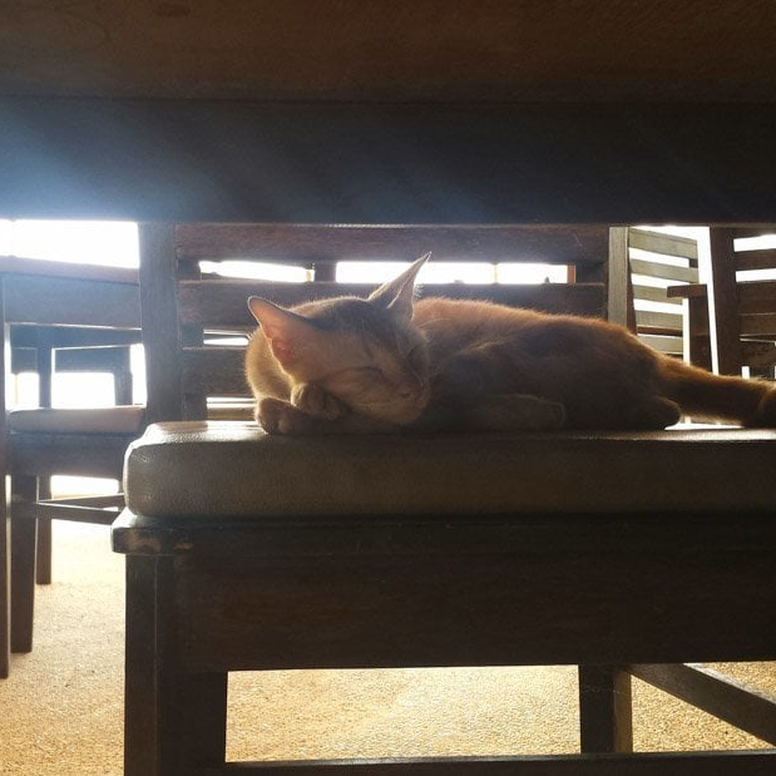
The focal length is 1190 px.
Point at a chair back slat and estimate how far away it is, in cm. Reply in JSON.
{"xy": [393, 245], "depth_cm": 121.6}
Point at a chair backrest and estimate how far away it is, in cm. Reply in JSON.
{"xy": [223, 315], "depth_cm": 116.3}
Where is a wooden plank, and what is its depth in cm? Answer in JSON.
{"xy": [522, 634], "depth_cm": 65.0}
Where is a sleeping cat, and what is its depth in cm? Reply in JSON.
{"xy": [490, 371], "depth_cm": 78.2}
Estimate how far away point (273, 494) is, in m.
0.635
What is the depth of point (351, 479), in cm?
63.4
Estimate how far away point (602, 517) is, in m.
0.639
